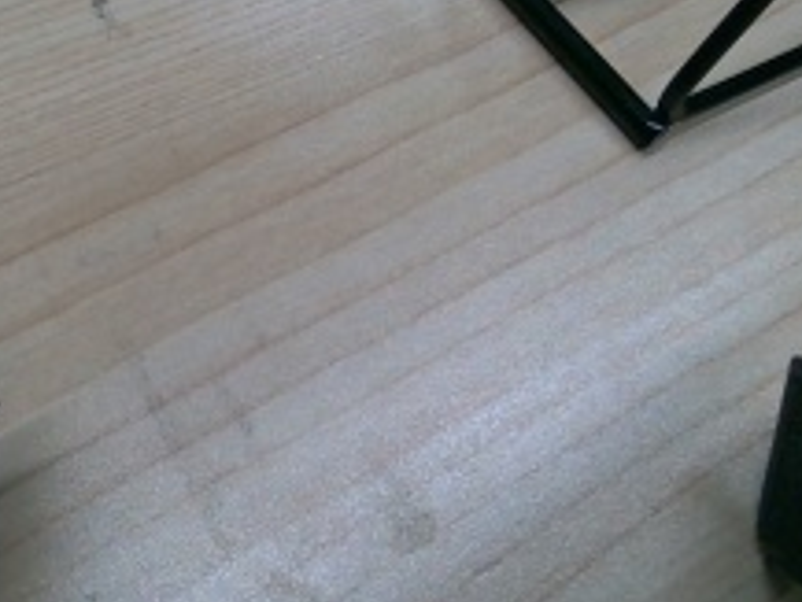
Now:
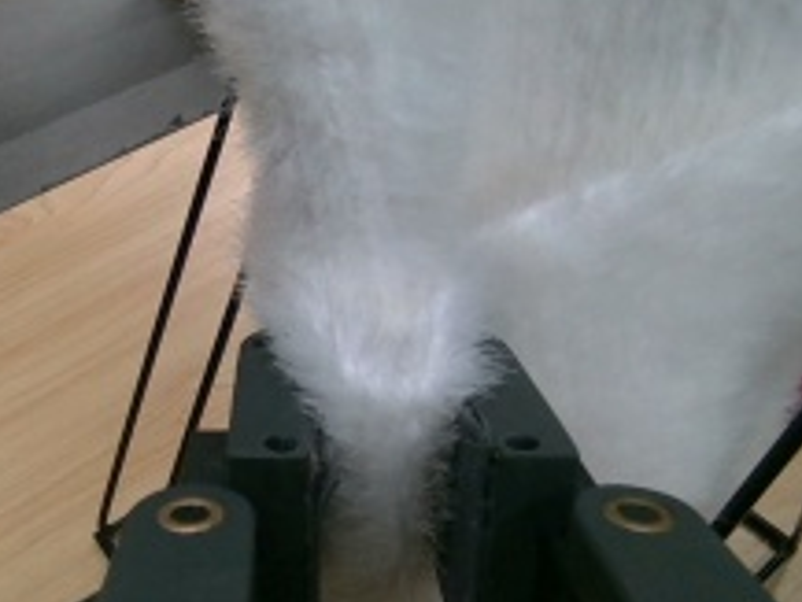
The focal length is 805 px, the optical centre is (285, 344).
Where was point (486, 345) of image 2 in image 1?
out of view
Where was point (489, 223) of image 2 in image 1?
out of view
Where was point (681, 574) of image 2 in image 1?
on the gripper
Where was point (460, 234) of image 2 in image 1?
out of view
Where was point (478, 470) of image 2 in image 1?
on the gripper
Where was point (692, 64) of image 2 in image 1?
out of view
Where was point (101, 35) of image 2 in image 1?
out of view
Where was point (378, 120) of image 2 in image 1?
out of view
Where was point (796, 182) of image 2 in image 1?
out of view
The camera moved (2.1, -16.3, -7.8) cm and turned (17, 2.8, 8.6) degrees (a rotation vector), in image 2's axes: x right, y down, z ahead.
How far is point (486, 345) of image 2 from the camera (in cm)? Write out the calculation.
Same point in image 1: out of view, so can't triangulate
Depth by eye ≈ 9.8 cm
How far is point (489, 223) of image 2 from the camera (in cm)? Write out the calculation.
Same point in image 1: out of view, so can't triangulate
Depth by eye ≈ 9.8 cm
